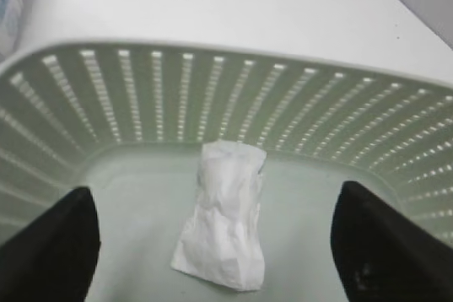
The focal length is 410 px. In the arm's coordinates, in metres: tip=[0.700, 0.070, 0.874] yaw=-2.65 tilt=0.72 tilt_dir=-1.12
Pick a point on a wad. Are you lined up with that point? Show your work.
Wad: at (213, 198)
Spot straight below the gripper: (210, 234)
Offset right in the picture ≈ 0.002 m
Offset up in the picture ≈ 0.016 m
Picture right, in the arm's axes = (cos(yaw), sin(yaw)) = (cos(-2.65), sin(-2.65)) = (-0.882, -0.472)
Picture up, in the arm's axes = (-sin(yaw), cos(yaw)) = (0.472, -0.882)
Move = offset right × picture right + offset up × picture up = 0.002 × (-0.882, -0.472) + 0.016 × (0.472, -0.882) = (0.006, -0.015) m
Target = tip + move = (0.700, 0.070) + (0.006, -0.015) = (0.706, 0.055) m
Distance to move = √(0.006² + (-0.015)²) = 0.016 m
Lined up (within 0.02 m)? 0.016 < 0.02, so yes
